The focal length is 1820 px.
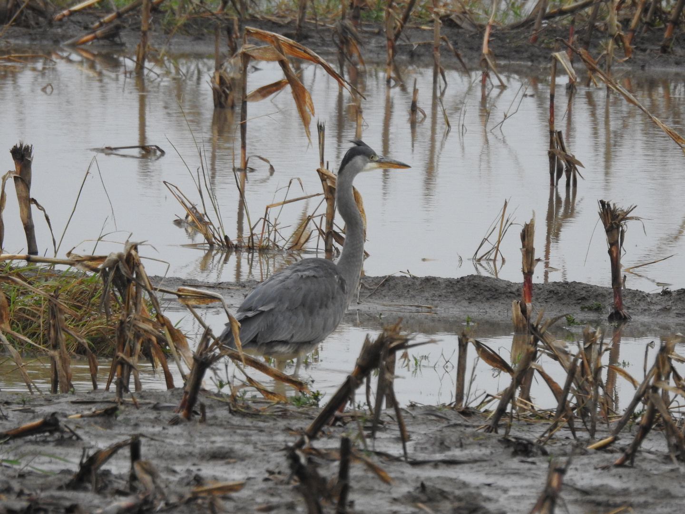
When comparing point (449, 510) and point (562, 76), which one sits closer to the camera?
point (449, 510)

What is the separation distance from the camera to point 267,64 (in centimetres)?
3847

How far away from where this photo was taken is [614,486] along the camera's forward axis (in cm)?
638

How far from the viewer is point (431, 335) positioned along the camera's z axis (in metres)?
12.1

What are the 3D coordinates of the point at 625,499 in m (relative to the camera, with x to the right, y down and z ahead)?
(0.96, 0.82, 6.16)

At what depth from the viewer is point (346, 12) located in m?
33.0

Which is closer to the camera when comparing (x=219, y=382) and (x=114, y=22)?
(x=219, y=382)

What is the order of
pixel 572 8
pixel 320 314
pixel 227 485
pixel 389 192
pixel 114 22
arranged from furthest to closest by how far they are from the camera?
pixel 114 22 > pixel 572 8 > pixel 389 192 > pixel 320 314 > pixel 227 485

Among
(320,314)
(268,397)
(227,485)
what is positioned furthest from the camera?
(320,314)

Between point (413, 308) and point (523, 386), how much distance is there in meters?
4.05

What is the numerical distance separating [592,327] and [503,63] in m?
26.2

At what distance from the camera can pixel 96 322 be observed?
10859 millimetres

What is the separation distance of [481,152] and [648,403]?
56.5 feet

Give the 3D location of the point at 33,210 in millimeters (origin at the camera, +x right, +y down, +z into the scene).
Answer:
(-2904, -435, 17078)

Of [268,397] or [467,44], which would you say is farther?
[467,44]

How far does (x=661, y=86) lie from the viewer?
110 feet

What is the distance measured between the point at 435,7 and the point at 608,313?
20178 mm

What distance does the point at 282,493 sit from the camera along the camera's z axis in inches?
232

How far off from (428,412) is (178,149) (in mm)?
14091

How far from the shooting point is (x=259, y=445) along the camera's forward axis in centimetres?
699

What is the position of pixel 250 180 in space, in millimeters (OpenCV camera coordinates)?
(-1013, -840, 20031)

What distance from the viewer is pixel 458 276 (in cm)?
1459

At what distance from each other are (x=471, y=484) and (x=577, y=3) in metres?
26.0
